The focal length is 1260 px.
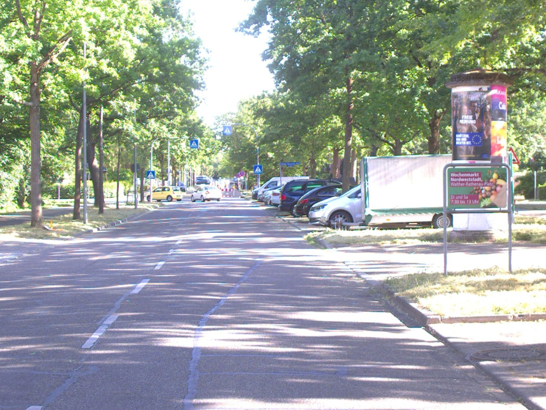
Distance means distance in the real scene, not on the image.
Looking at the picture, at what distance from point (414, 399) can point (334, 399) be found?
0.61 metres

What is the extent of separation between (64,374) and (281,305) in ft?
20.0

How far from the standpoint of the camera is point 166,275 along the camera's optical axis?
21.4 metres

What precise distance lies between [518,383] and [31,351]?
180 inches

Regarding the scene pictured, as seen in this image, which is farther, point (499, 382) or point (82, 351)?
point (82, 351)

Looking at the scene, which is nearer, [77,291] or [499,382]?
[499,382]

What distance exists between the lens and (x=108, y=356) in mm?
11525

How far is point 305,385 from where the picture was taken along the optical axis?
9.90 meters

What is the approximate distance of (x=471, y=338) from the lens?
12995mm

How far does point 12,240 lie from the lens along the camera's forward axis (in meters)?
35.6

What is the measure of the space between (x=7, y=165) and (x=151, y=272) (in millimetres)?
49001

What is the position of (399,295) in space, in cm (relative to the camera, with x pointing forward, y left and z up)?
(1787, -179, -126)

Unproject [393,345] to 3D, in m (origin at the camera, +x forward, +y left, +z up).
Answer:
(12.51, -1.19, -1.38)

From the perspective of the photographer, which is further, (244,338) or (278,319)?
(278,319)

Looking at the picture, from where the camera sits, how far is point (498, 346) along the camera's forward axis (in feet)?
40.7

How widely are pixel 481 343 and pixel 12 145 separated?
58.7 meters

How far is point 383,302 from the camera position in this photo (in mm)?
17099

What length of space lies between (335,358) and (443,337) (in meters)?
2.13

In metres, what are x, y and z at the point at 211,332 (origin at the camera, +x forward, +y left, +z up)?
(13.28, 0.65, -1.34)

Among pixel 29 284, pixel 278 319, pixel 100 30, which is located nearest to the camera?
pixel 278 319

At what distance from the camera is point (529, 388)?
32.2ft

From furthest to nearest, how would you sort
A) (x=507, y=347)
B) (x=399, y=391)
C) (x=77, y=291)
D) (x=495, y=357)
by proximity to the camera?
(x=77, y=291) → (x=507, y=347) → (x=495, y=357) → (x=399, y=391)

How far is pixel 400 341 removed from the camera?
12874mm
